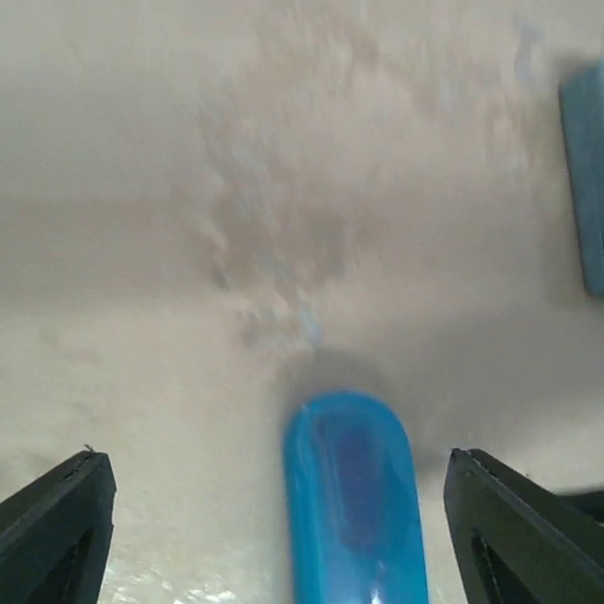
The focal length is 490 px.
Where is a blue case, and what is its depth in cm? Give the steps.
Position in the image: (354, 510)
Opposite edges: (289, 504), (417, 494)
Size in the image = sqrt((417 - 289)^2 + (504 - 494)^2) = 128 px
Actual size ≈ 6.0 cm
Distance from the camera = focal length * actual size / size in the image = 490 * 6.0 / 128 = 23.0 cm
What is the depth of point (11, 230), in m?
0.224
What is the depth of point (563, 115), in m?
0.343
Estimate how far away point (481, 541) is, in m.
0.086
